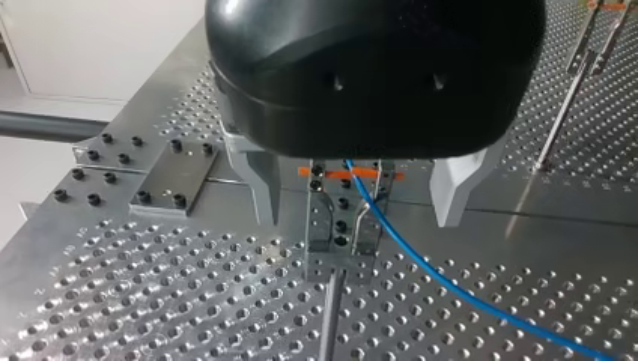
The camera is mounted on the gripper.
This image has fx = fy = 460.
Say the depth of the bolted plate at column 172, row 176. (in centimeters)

approx. 41.8cm

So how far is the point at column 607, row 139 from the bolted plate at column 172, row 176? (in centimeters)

approx. 47.5cm

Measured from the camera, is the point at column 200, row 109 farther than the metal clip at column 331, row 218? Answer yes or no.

yes

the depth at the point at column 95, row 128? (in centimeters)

approx. 52.5cm

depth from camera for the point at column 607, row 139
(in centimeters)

approx. 52.3cm

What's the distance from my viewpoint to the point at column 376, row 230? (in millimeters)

approx. 194mm

